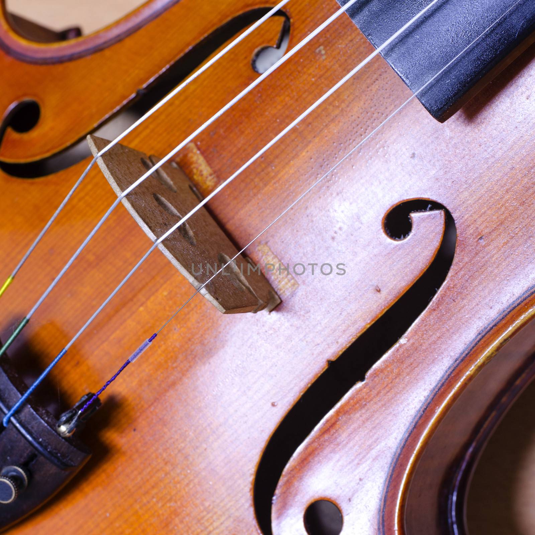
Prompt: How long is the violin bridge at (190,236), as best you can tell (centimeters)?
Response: 4.3 centimeters

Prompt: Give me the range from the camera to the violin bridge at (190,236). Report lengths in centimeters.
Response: 13.4 centimeters

